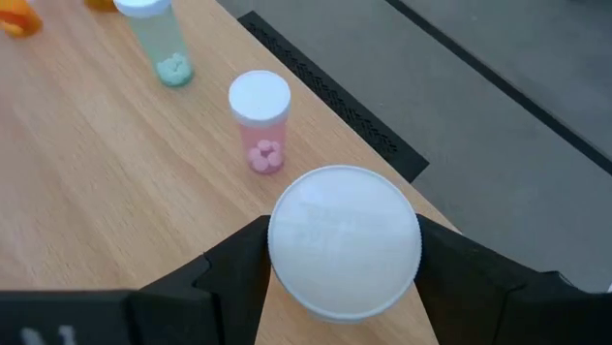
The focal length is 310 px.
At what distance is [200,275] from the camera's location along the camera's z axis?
6.3cm

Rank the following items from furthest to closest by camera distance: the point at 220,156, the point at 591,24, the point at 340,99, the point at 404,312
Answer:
the point at 591,24
the point at 340,99
the point at 220,156
the point at 404,312

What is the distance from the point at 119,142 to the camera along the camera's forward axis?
0.18 m

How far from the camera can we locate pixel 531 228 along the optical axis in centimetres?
102.3

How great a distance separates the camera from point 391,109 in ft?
3.83

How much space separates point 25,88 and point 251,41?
0.462 ft

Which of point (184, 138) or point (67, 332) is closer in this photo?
point (67, 332)

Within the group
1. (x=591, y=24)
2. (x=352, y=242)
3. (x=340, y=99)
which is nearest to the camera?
(x=352, y=242)

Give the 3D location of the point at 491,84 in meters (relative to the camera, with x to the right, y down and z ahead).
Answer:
(0.767, -0.362, 1.273)

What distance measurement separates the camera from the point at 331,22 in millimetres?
1323

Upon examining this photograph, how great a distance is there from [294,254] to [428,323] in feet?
0.36

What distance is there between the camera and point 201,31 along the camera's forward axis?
0.730ft

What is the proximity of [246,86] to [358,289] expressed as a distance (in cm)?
9.3

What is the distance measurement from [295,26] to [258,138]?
1.28m

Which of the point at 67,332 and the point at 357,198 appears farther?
the point at 357,198

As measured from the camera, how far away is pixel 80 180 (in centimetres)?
17.1

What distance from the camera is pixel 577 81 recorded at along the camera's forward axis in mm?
1330

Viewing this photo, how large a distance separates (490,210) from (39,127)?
1.16 metres

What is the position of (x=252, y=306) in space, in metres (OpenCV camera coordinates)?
(-0.014, 0.034, 0.080)

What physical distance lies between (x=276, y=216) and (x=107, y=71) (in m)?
0.18

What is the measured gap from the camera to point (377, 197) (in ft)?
0.30

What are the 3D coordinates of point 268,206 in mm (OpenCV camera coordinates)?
(-21, 19, 175)

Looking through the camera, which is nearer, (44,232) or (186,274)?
(186,274)
